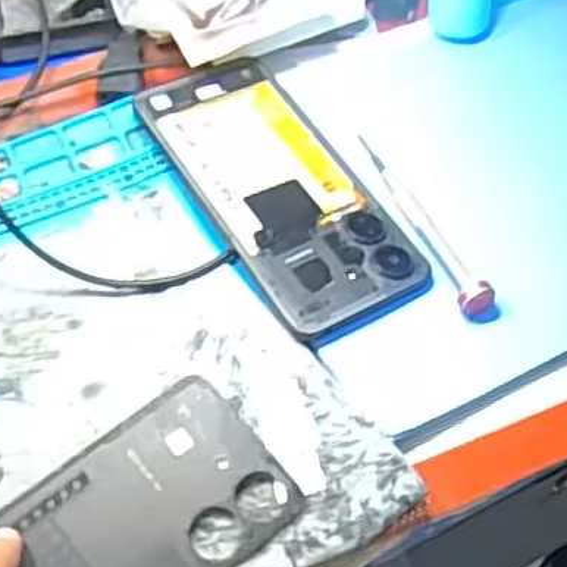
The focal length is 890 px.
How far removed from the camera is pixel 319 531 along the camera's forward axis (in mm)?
349

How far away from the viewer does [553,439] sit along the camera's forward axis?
0.569 metres

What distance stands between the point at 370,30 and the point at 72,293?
246 mm

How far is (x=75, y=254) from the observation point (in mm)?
423

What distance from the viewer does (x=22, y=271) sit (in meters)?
0.423

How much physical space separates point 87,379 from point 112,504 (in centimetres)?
6.5

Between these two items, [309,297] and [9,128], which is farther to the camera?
[9,128]

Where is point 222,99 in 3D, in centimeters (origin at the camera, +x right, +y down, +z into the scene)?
(-3.2, -9.6, 47.1)

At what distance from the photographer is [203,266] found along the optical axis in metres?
0.426

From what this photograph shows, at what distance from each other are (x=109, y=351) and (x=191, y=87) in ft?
0.501

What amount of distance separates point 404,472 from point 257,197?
0.153 m

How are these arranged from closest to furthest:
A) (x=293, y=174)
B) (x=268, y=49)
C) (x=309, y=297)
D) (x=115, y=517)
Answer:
(x=115, y=517), (x=309, y=297), (x=293, y=174), (x=268, y=49)

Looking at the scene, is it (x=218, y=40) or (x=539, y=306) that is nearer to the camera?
(x=539, y=306)

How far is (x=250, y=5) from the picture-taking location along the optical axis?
0.461 metres

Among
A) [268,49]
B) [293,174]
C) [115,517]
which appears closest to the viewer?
[115,517]

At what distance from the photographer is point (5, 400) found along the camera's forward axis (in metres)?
0.388

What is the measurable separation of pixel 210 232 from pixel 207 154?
1.59 inches

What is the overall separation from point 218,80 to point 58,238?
0.409 ft

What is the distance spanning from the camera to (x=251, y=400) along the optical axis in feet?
1.262

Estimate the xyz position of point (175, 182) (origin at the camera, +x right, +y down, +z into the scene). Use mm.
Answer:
(-54, -50, 451)

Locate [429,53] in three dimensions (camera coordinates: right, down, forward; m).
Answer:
(0.087, -0.136, 0.532)

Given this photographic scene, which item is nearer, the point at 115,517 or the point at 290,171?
the point at 115,517

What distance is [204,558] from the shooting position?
0.344 m
